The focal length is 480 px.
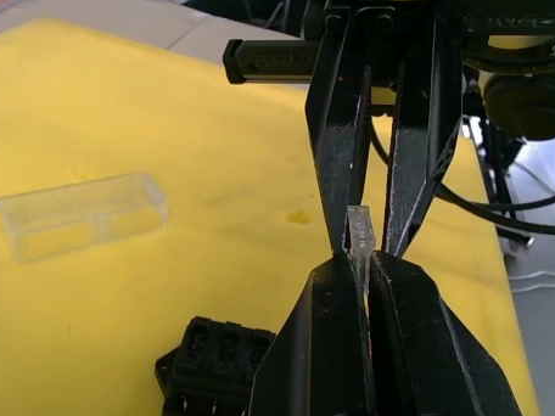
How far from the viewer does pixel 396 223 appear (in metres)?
0.099

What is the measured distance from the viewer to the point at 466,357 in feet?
0.208

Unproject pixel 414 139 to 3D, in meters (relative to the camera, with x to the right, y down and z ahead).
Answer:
(0.032, -0.016, 0.109)

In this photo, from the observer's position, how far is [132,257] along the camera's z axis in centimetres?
29.8

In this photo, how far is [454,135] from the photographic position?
0.113 metres

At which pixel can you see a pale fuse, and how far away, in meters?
(360,234), 0.093 meters

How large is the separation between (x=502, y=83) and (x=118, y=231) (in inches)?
9.90

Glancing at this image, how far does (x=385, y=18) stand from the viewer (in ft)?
0.426

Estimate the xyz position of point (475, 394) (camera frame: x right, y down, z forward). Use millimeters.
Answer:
(25, 24, 58)

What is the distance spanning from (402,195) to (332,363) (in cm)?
5.0

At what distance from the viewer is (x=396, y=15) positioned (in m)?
0.130

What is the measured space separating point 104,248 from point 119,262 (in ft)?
0.047

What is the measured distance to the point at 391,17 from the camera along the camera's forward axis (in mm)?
129

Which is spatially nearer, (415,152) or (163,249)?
(415,152)

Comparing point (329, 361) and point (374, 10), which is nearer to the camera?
point (329, 361)

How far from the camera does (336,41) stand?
13.1 cm

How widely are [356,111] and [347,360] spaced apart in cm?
7.1

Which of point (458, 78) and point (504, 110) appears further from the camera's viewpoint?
point (504, 110)

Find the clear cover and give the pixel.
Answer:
[80,213]
